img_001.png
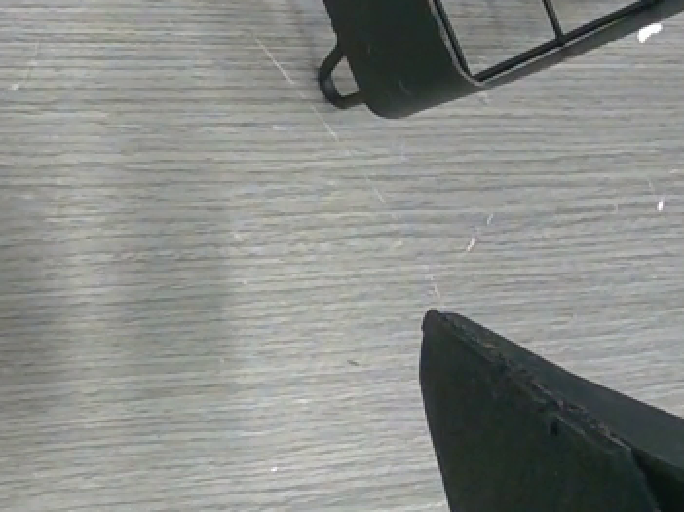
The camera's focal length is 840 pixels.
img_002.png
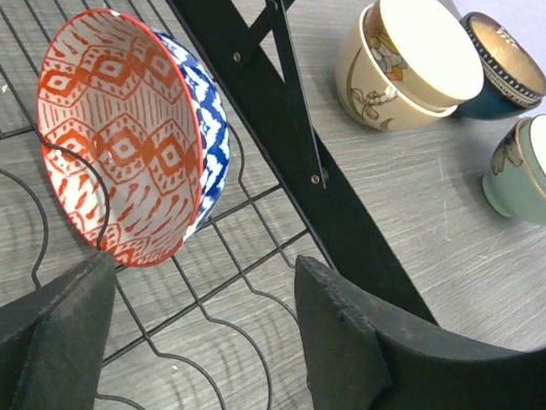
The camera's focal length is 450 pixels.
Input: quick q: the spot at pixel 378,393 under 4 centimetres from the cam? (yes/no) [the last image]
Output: no
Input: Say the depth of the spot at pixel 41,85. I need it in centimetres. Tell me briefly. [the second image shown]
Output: Approximately 21.9 centimetres.
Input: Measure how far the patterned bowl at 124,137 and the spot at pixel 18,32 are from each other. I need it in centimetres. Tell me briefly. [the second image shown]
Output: Roughly 11.1 centimetres in a straight line.
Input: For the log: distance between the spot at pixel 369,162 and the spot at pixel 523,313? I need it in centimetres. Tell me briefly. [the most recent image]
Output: Around 21.4 centimetres.
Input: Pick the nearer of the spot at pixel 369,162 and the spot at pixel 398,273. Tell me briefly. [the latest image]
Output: The closer one is the spot at pixel 398,273.
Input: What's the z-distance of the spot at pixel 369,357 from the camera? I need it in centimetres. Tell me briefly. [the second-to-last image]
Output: Roughly 28.3 centimetres.
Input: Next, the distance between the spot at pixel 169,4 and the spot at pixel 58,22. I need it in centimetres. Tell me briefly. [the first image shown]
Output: Approximately 3.4 centimetres.
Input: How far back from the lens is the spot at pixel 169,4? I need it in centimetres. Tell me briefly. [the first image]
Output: Roughly 25.2 centimetres.
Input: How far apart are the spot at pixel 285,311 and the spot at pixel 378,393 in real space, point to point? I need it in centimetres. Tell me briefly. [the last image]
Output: Somewhere around 22.8 centimetres.
